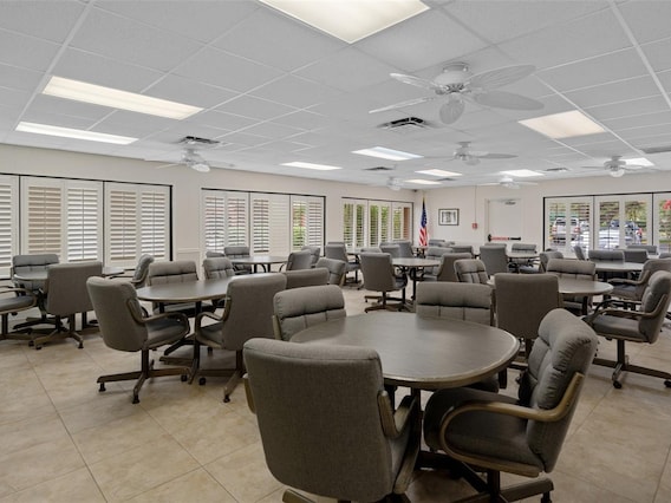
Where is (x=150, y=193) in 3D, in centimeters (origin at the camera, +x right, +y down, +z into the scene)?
(-344, -109, 743)

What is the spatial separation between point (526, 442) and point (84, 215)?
724cm

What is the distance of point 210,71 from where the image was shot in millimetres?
3171

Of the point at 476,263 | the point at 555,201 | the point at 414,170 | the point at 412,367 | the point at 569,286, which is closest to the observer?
the point at 412,367

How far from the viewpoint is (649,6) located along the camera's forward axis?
7.29 ft

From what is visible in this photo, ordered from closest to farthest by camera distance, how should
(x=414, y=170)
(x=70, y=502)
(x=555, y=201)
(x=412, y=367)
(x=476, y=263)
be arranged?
(x=412, y=367) < (x=70, y=502) < (x=476, y=263) < (x=414, y=170) < (x=555, y=201)

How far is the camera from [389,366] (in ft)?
5.43

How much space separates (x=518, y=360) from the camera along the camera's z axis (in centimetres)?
394

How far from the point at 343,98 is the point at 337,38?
46.9 inches

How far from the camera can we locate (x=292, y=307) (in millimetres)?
2475

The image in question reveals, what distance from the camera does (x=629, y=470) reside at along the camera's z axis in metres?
2.16

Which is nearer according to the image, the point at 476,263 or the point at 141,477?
the point at 141,477

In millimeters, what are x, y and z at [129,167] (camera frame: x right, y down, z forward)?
(-3675, -1507, 7124)

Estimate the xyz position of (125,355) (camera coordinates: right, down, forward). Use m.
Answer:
(-2.17, 1.08, 4.14)

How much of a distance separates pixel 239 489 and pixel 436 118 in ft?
13.2

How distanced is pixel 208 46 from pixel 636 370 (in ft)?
14.2

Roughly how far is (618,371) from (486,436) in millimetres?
2577

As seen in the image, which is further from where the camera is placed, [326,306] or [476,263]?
[476,263]

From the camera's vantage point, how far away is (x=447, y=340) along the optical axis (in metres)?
2.04

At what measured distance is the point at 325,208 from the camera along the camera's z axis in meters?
10.3

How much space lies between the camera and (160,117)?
14.7ft

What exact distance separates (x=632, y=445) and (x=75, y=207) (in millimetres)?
7644
